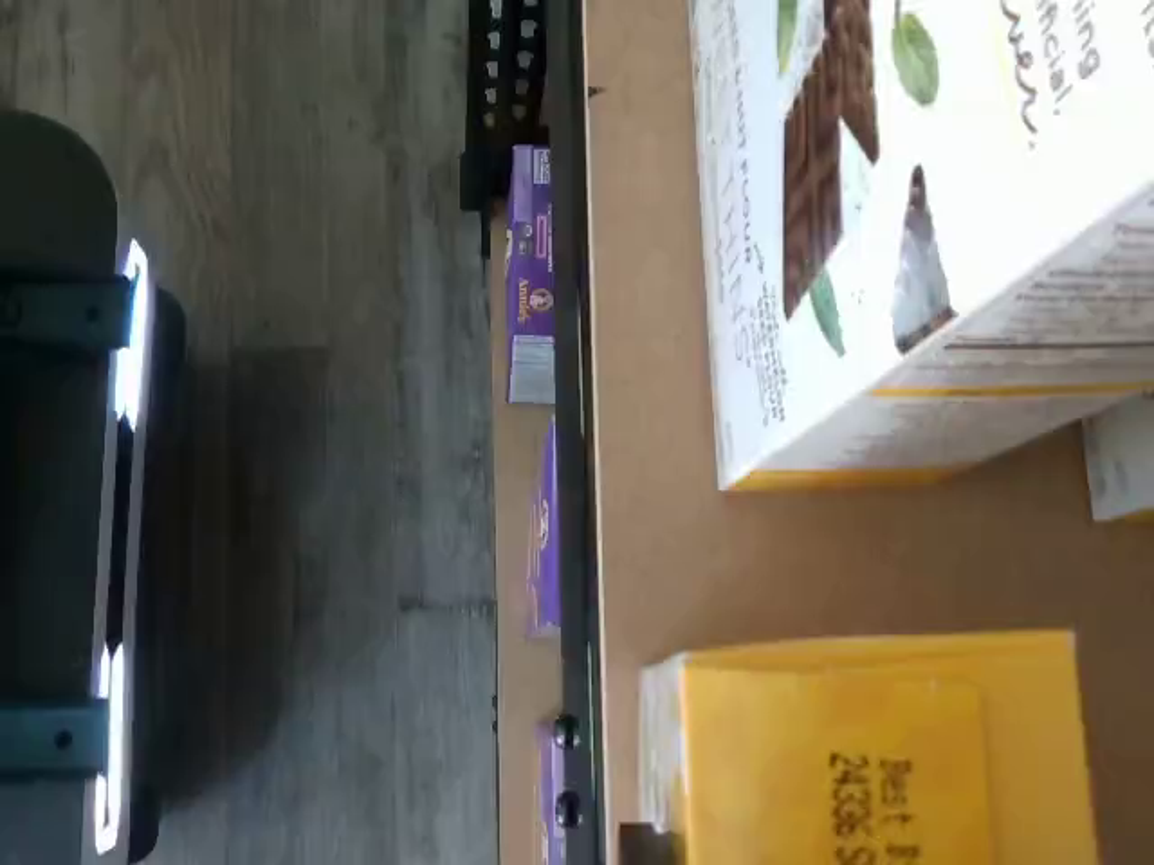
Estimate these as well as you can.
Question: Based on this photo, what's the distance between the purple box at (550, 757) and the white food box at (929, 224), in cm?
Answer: Looks like 59.8 cm.

